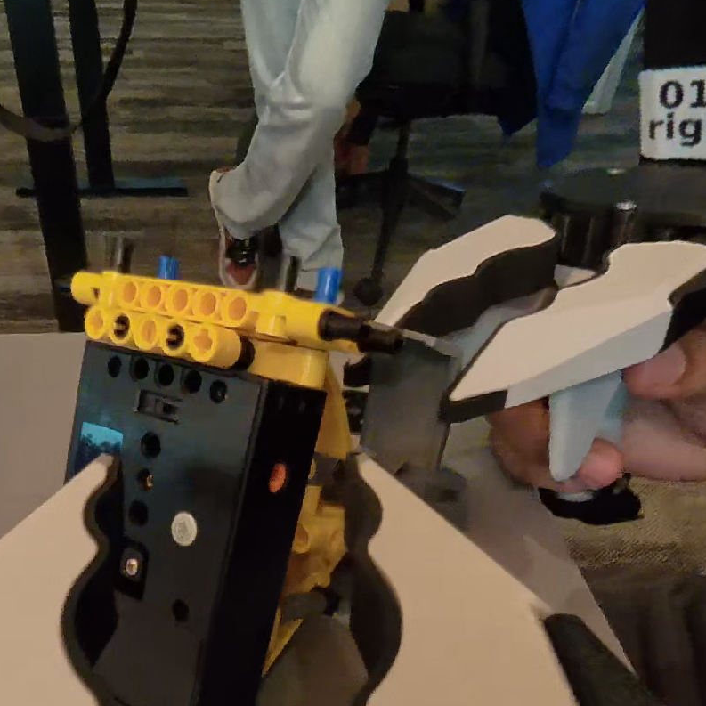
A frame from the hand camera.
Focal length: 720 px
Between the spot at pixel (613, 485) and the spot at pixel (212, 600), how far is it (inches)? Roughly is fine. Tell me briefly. Around 8 in.
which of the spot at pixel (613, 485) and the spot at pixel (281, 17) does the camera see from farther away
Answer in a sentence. The more distant is the spot at pixel (281, 17).
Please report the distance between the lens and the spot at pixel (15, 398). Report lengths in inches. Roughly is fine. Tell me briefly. Close to 12 in.
